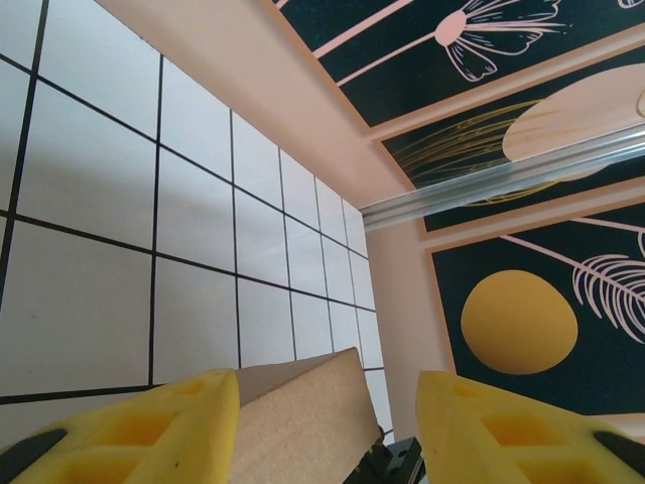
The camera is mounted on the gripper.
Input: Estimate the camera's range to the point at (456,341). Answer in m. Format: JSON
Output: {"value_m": 0.717}
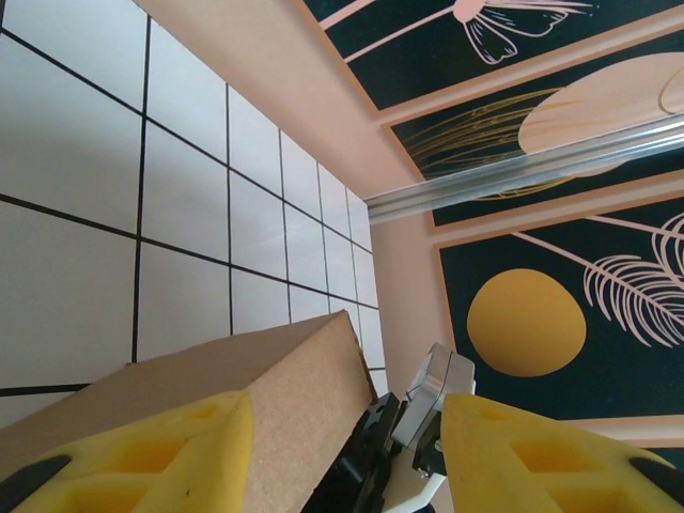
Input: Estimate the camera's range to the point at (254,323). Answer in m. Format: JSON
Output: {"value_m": 0.405}
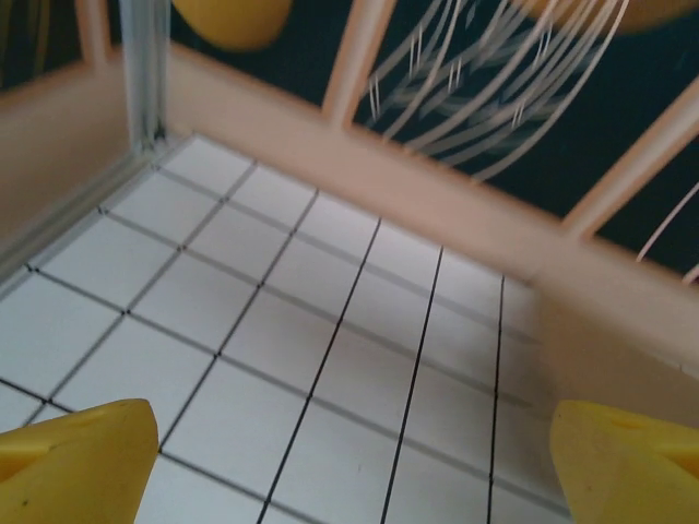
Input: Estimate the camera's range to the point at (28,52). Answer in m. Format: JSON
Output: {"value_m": 0.411}
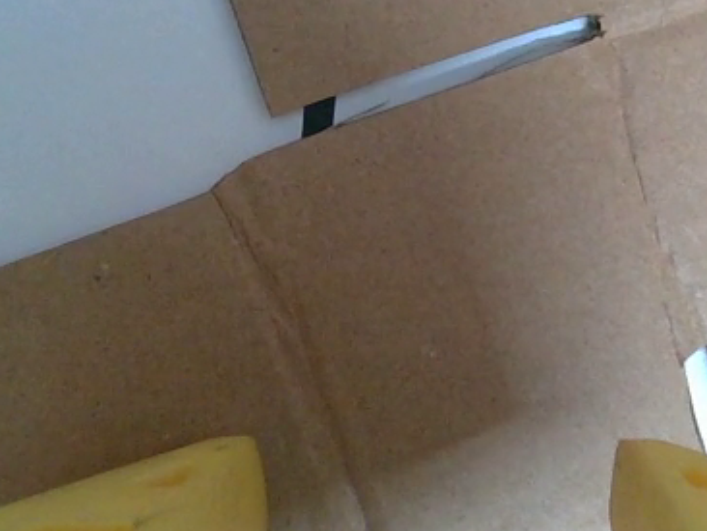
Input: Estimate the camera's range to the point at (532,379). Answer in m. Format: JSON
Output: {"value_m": 0.108}
